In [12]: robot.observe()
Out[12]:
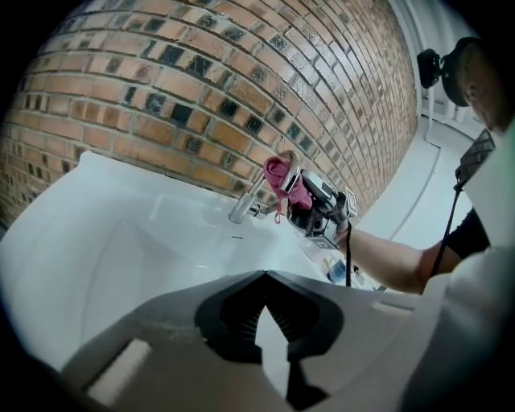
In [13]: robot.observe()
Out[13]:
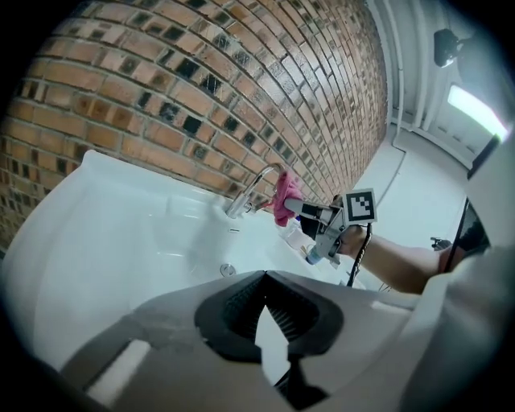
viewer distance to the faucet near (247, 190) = 429 mm
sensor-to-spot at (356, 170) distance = 1045 mm
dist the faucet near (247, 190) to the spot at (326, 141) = 534 mm
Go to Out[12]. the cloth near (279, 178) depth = 233 mm
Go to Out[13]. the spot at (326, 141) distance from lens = 574 mm
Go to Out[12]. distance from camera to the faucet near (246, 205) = 359 mm
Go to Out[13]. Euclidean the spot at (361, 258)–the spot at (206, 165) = 478 mm
